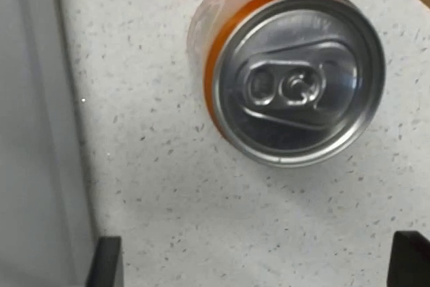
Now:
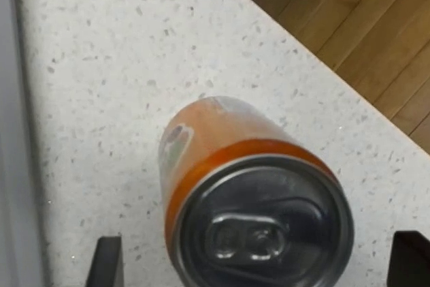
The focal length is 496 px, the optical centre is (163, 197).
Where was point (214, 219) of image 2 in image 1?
[251, 66]
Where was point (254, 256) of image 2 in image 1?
[289, 102]
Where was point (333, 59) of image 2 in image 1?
out of view
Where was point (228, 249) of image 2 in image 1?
[265, 95]
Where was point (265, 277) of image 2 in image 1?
[301, 124]
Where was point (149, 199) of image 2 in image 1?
[179, 92]
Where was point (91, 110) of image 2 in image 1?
[119, 2]
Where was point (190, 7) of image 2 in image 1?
out of view
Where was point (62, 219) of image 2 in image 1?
[96, 116]
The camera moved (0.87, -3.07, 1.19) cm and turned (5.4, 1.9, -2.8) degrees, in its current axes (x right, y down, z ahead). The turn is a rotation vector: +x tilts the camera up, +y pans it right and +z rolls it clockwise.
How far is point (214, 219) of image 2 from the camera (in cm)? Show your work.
In image 1: (251, 66)
Lens distortion: small
Without the rotation = (251, 66) rotated by (-5.4, -1.9, 2.8) degrees = (238, 119)
Disparity in y = 119 - 219 = -100 px
Pixels from centre = 119 - 197 = -78 px
Depth = (focal length * move down - pixels from centre * move ahead) / disparity = (496 * (-3.07) - (-78) * 1.19) / (-100) = (-1522.72 - (-92.82)) / (-100) = -1429.9 / (-100) = 14.3 cm
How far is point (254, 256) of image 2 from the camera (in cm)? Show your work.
In image 1: (289, 102)
Lens distortion: small
Without the rotation = (289, 102) rotated by (-5.4, -1.9, 2.8) degrees = (273, 156)
Disparity in y = 156 - 256 = -100 px
Pixels from centre = 156 - 197 = -41 px
Depth = (focal length * move down - pixels from centre * move ahead) / disparity = (496 * (-3.07) - (-41) * 1.19) / (-100) = (-1522.72 - (-48.79)) / (-100) = -1473.93 / (-100) = 14.7 cm
